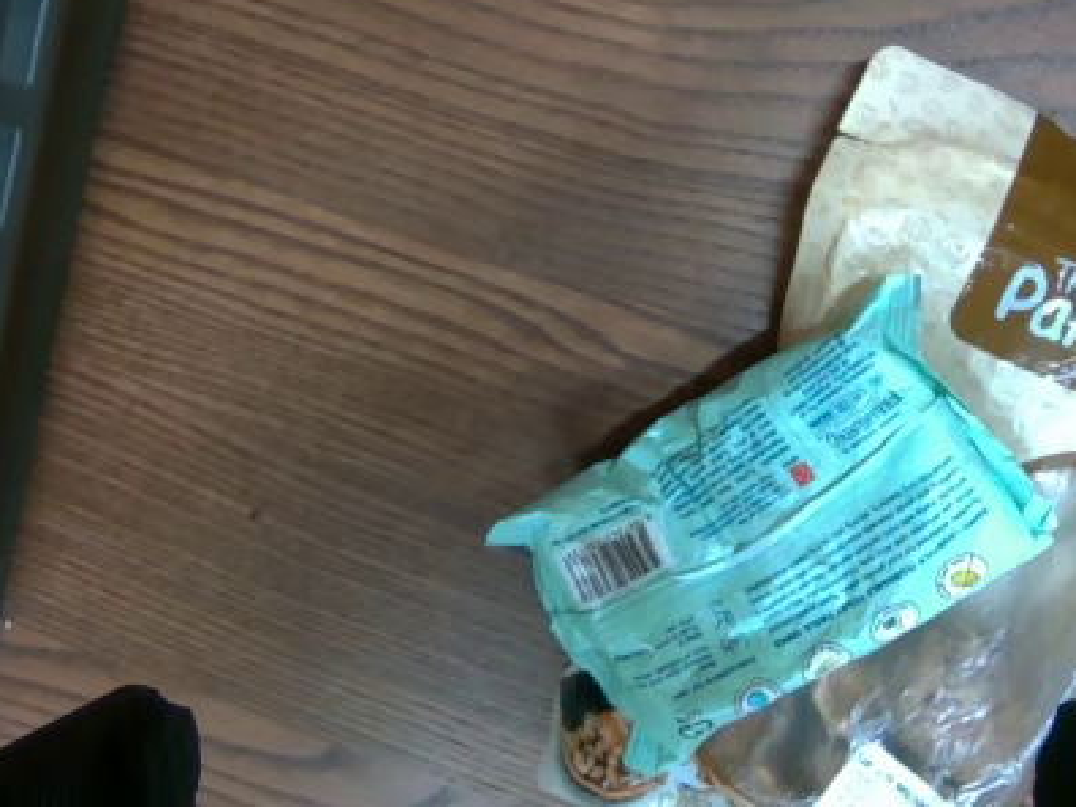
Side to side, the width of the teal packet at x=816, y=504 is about 7.3 cm.
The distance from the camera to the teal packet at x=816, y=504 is 21.4 cm.
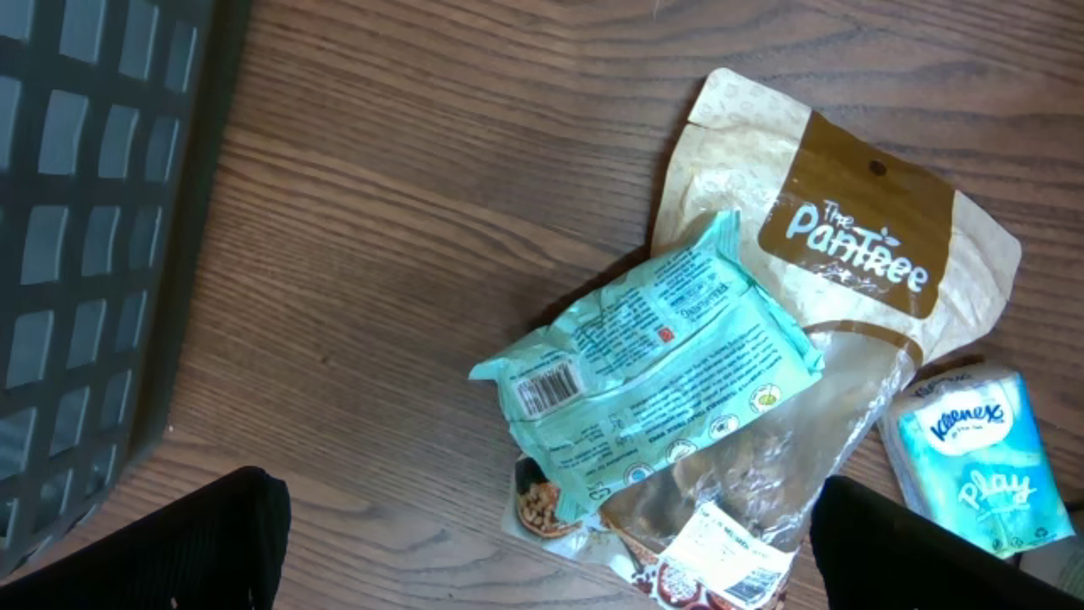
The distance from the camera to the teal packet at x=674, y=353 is 21.4 cm.
